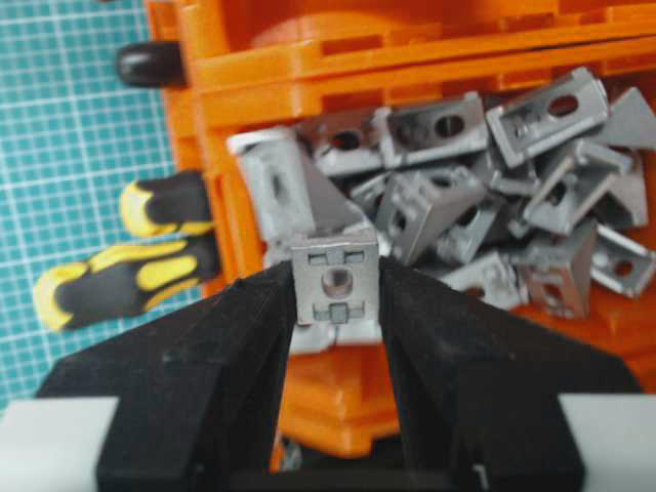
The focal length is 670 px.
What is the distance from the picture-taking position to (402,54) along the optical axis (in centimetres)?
18.6

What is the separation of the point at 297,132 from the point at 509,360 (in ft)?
0.463

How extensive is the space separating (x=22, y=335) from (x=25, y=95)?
15.4 centimetres

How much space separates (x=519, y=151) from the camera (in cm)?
21.5

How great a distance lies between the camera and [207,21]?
20.3 centimetres

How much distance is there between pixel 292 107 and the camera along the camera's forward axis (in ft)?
0.619

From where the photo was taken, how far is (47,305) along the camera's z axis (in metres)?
0.268

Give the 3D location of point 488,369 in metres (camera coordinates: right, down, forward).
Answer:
(0.021, 0.015, 0.086)

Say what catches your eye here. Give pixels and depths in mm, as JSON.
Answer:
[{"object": "corner brachets", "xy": [492, 196], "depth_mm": 233}]

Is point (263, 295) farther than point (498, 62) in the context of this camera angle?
No

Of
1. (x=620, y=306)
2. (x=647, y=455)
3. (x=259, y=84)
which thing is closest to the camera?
(x=647, y=455)

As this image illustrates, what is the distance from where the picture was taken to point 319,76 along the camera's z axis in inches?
7.25

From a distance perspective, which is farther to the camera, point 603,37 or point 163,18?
point 163,18

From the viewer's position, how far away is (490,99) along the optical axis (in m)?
0.225

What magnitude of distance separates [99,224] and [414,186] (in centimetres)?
28.3

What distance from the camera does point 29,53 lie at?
0.401 metres

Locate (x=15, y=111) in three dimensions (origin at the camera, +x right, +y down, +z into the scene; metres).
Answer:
(-0.188, -0.088, 0.406)

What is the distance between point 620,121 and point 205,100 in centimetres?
13.8
